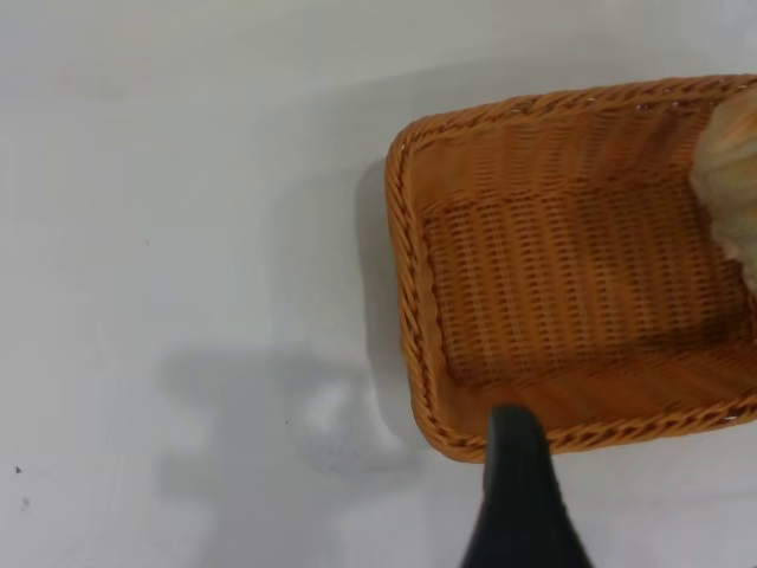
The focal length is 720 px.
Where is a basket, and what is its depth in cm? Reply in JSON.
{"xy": [569, 290], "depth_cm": 50.9}
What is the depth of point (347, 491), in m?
0.481
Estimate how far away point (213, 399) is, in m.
0.477
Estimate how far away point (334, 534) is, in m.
0.476
